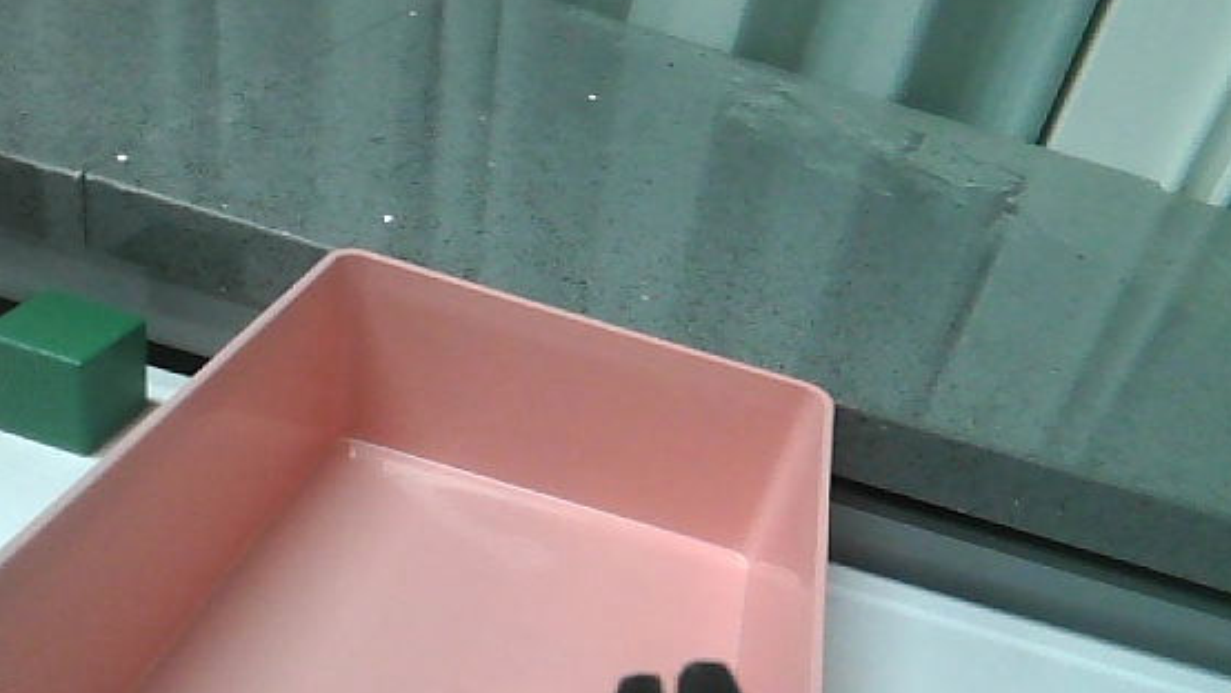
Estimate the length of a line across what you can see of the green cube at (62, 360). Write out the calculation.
True size ≈ 7.2 cm
Edges: (62, 294), (62, 447)
Size in pixels = 447 - 294 = 153 px
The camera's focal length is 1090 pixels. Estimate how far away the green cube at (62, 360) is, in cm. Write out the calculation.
Depth = focal length * true size / size in pixels = 1090 * 7.2 / 153 = 51.3 cm
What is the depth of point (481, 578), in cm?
49.3
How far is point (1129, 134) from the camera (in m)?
1.070
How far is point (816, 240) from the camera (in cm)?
70.5
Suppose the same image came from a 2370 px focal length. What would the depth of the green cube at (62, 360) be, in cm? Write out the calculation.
Depth = focal length * true size / size in pixels = 2370 * 7.2 / 153 = 111.5 cm
